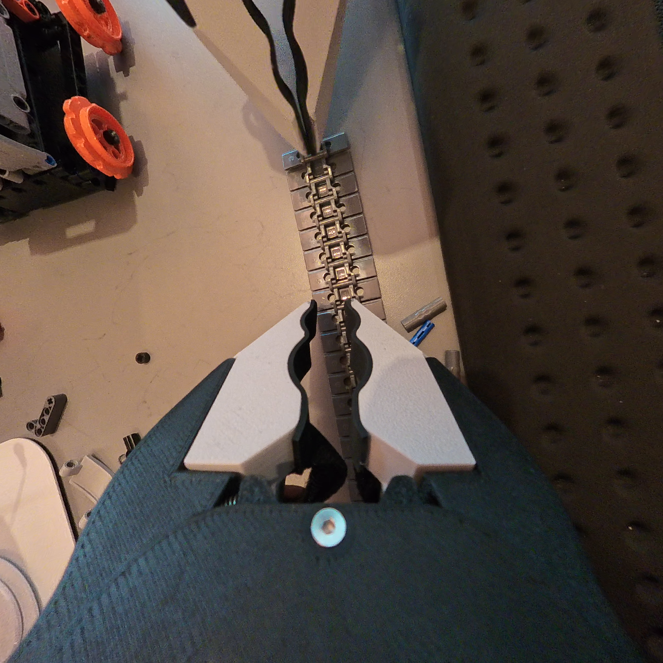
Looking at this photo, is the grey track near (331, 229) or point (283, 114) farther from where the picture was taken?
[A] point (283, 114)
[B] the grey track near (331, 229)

B

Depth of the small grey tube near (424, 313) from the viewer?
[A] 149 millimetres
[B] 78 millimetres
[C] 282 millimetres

A

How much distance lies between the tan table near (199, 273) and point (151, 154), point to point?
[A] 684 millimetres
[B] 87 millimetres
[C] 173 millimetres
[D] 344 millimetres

B

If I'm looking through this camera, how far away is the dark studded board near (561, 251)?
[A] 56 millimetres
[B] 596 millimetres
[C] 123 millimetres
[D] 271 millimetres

C

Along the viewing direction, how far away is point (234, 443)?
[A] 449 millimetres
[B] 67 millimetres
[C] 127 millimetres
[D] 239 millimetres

B

